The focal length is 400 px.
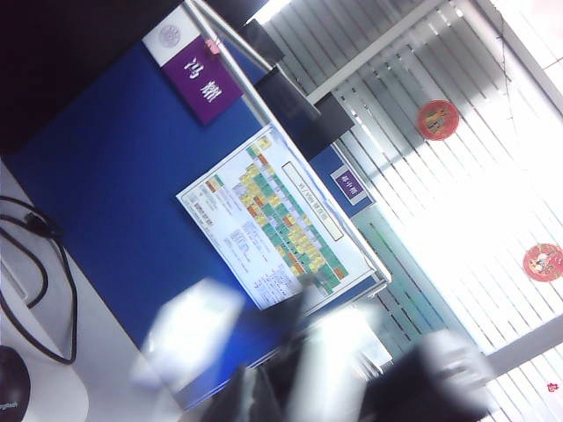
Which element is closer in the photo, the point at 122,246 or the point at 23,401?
the point at 23,401

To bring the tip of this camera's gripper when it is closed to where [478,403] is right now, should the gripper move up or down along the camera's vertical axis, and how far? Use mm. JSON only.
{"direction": "down", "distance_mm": 89}

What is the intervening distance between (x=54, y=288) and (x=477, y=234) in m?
1.666

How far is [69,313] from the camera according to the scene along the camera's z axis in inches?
26.35

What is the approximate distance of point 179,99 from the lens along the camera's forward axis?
66.9cm

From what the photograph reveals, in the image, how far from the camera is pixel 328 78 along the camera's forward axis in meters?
2.064

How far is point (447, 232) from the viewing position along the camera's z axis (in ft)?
5.989

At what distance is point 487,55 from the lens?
189.3 cm

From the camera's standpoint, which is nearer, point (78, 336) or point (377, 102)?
point (78, 336)

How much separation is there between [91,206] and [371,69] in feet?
5.431

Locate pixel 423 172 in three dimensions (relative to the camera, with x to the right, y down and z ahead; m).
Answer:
(0.634, -0.186, 1.886)

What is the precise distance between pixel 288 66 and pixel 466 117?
3.029 ft

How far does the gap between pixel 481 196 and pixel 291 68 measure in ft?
3.728

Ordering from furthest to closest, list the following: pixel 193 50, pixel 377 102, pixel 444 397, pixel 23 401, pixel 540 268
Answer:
1. pixel 377 102
2. pixel 540 268
3. pixel 193 50
4. pixel 23 401
5. pixel 444 397

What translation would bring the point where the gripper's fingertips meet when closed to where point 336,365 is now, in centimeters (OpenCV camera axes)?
(3.5, 4.5, 12.2)

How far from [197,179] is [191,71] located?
0.582ft

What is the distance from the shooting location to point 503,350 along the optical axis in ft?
5.827

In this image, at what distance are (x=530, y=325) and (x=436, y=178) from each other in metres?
0.749

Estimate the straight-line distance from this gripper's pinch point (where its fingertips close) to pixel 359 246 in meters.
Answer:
0.556

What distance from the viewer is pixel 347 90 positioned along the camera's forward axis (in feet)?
6.689

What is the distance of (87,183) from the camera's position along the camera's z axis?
73.1cm

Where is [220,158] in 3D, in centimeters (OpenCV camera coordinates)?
(-11.4, -8.9, 66.3)

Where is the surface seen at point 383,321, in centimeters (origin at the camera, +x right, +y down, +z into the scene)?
(44.0, 51.2, 187.5)

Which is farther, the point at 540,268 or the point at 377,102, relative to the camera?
the point at 377,102

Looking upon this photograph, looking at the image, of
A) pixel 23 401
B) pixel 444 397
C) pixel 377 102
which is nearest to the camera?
pixel 444 397

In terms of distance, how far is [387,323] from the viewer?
6.141 feet

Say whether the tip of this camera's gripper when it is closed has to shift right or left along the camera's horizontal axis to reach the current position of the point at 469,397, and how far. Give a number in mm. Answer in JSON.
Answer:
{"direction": "right", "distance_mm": 128}
